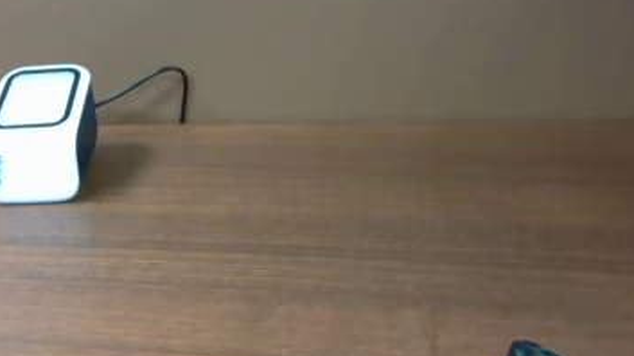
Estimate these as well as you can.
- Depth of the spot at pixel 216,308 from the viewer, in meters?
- 0.370 meters
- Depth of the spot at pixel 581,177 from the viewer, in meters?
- 0.525 meters
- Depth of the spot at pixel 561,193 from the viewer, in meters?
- 0.501 meters
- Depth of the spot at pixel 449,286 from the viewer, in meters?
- 0.396 meters
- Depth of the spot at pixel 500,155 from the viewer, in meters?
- 0.556 meters
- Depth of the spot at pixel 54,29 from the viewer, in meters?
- 0.570 meters
